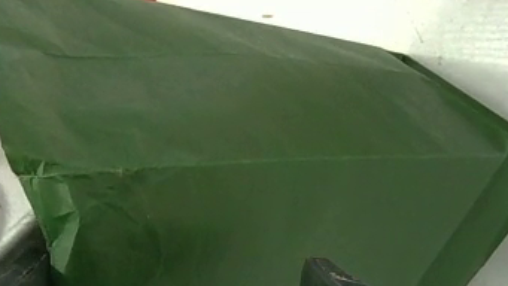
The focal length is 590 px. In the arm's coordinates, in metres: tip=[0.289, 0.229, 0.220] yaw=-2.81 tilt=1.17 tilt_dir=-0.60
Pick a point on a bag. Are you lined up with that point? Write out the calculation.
Bag: at (194, 152)
Spot straight below the gripper: (177, 268)
Gap right in the image: about -0.003 m
Gap up in the image: about 0.029 m
Image right, in the arm's axes = (cos(yaw), sin(yaw)) = (cos(-2.81), sin(-2.81)) = (-0.946, -0.326)
Image up, in the arm's axes = (-sin(yaw), cos(yaw)) = (0.326, -0.946)
Move = gap right * image right + gap up * image up = -0.003 * (-0.946, -0.326) + 0.029 * (0.326, -0.946) = (0.012, -0.026) m
New position = tip + move = (0.289, 0.229) + (0.012, -0.026) = (0.301, 0.203) m
Distance to move = sqrt(0.012^2 + (-0.026)^2) = 0.029 m
Lined up (within 0.02 m)? 0.029 >= 0.02, so no
